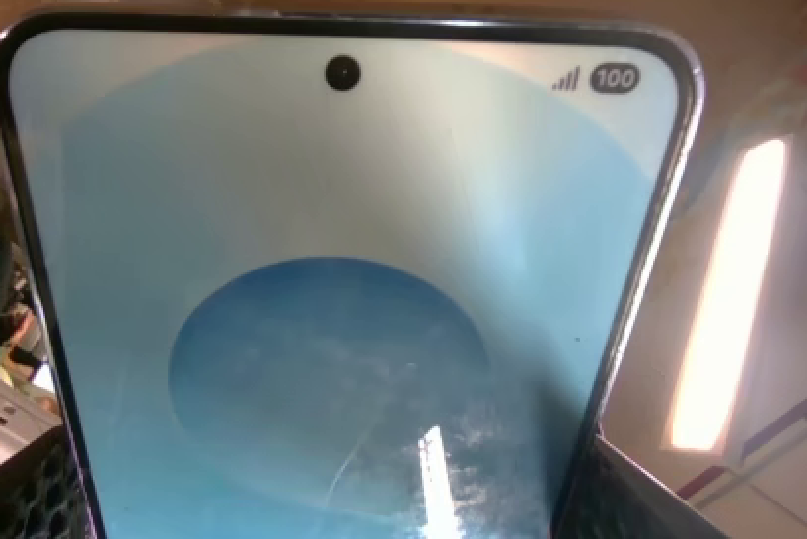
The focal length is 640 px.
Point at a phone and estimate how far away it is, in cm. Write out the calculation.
Pixel: (346, 198)
Edge pixels: (36, 295), (638, 295)
Size in the image = 638 - 36 = 602 px
Real size: about 7.1 cm
Depth = focal length * real size / size in the image = 640 * 7.1 / 602 = 7.5 cm
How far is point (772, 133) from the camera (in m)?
2.114
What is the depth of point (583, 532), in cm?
8.2
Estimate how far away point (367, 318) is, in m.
0.076
